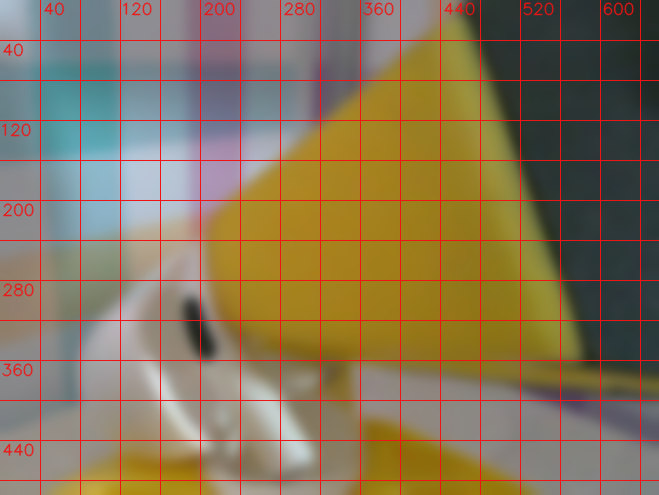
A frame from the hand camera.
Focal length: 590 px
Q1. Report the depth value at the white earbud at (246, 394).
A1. About 6.7 cm

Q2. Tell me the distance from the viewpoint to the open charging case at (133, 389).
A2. About 6.3 cm

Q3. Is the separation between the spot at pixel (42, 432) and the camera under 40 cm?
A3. No

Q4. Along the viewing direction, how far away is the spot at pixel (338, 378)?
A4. About 7.6 cm

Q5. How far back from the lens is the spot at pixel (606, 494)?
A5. About 53.4 cm

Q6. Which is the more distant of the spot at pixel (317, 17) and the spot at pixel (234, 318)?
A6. The spot at pixel (317, 17)

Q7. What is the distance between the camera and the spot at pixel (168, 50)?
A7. About 61.8 cm

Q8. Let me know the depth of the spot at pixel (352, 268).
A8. About 5.9 cm

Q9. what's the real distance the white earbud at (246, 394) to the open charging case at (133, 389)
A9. About 1.3 cm

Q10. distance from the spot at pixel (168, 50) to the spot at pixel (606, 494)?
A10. About 60.1 cm

